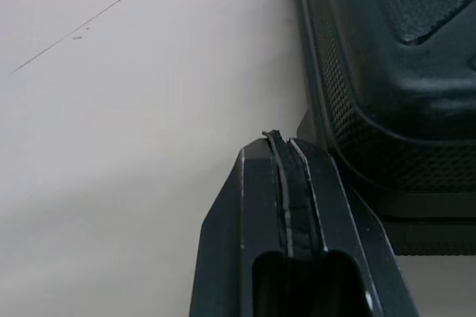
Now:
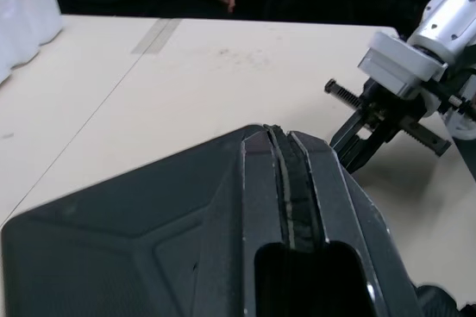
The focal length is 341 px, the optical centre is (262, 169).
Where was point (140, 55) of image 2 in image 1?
out of view
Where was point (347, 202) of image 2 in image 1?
on the gripper
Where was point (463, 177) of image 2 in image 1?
out of view
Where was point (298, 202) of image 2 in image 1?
on the gripper
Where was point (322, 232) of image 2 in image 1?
on the gripper
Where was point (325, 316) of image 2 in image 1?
on the gripper
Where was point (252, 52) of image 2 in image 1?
out of view
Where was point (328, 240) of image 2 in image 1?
on the gripper
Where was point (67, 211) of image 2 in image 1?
out of view
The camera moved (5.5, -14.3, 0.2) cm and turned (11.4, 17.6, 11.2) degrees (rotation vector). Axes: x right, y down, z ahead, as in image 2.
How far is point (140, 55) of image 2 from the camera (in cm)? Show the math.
Same point in image 1: out of view, so can't triangulate
Depth by eye ~ 54.7 cm
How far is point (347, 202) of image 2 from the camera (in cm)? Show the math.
Same point in image 1: it moves with the camera, so can't triangulate
Depth by eye ~ 6.4 cm
